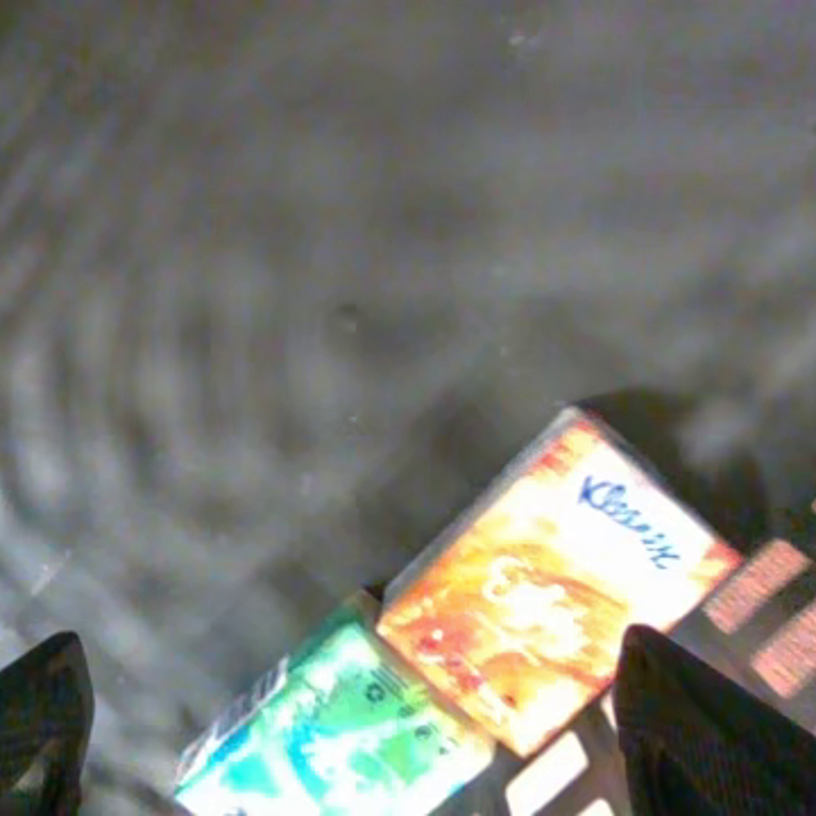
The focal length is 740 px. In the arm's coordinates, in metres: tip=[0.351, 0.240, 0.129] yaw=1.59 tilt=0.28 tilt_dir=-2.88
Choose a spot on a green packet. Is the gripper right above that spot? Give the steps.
Green packet: pixel (343, 740)
Where the gripper would land: (380, 461)
Error right in the picture ≈ -0.008 m
Error up in the picture ≈ -0.069 m
Picture right, in the arm's axes = (cos(yaw), sin(yaw)) = (cos(1.59), sin(1.59)) = (-0.019, 1.000)
Picture up, in the arm's axes = (-sin(yaw), cos(yaw)) = (-1.000, -0.019)
Move = error right × picture right + error up × picture up = -0.008 × (-0.019, 1.000) + (-0.069) × (-1.000, -0.019) = (0.069, -0.007) m
New position = tip + move = (0.351, 0.240) + (0.069, -0.007) = (0.420, 0.233) m
Distance to move = √(0.069² + (-0.007)²) = 0.069 m
Lined up (within 0.02 m)? 0.069 ≥ 0.02, so no
